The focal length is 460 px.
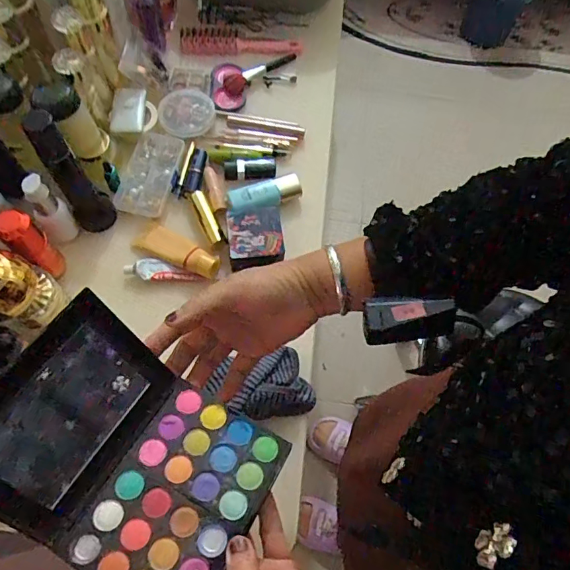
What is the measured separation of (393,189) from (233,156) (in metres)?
1.355

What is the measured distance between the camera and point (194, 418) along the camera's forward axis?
359 mm

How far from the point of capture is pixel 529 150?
201.5 cm

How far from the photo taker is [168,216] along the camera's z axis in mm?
610

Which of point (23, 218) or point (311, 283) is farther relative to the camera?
point (23, 218)

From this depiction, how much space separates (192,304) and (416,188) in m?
1.707

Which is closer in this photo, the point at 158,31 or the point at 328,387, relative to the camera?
the point at 158,31

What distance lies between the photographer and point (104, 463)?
1.078ft

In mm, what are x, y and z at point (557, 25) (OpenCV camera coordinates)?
(1092, -1042, 1872)

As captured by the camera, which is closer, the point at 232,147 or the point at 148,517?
the point at 148,517

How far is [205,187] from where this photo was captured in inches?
25.00

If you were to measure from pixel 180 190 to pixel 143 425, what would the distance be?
372 mm

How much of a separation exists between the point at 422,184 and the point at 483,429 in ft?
5.462

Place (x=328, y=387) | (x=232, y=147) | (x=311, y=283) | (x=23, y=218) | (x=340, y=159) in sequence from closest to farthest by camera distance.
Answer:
(x=311, y=283), (x=23, y=218), (x=232, y=147), (x=328, y=387), (x=340, y=159)

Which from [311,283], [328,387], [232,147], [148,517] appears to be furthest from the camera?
[328,387]

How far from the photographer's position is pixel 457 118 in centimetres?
189.3

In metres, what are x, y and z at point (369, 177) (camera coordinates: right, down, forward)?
(0.319, -0.408, 1.756)

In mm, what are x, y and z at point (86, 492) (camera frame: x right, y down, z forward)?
(-137, 144, 318)

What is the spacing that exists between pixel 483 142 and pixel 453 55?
0.369m

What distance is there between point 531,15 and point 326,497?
1.952 meters

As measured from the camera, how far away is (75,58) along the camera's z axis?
541 mm

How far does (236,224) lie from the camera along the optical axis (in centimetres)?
58.6

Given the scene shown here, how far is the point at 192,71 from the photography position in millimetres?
704
